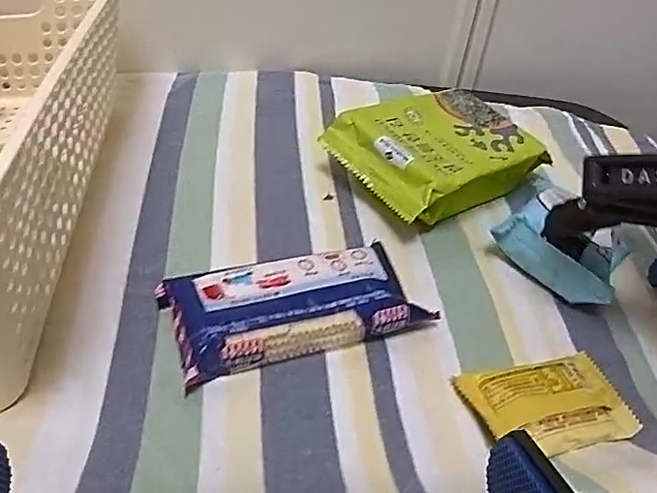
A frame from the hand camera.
Q1. Tell me the distance from the camera to the small yellow packet at (545, 398). (Unit: m)
A1. 0.235 m

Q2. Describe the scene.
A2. Several wrapped food packets lie on a striped cloth, with a cream perforated basket at the left. A dark gripper part reaches in from the right over a light blue packet. A plain pale surface is behind the cloth.

Q3. How wide is the dark blue biscuit pack at (294, 309) where the fingers would close on it (m)?
A3. 0.046 m

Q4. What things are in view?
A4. Green, dark blue, yellow and light blue packets, a cream basket, a striped cloth and gripper parts.

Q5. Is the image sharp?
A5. It is a little soft, so the small print on the packets is hard to read.

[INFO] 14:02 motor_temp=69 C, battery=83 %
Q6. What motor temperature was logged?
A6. The logged motor temperature was 69 C.

Q7. Guess how far the cream perforated basket at (18, 257) is from the lens. (Unit: m)
A7. 0.204 m

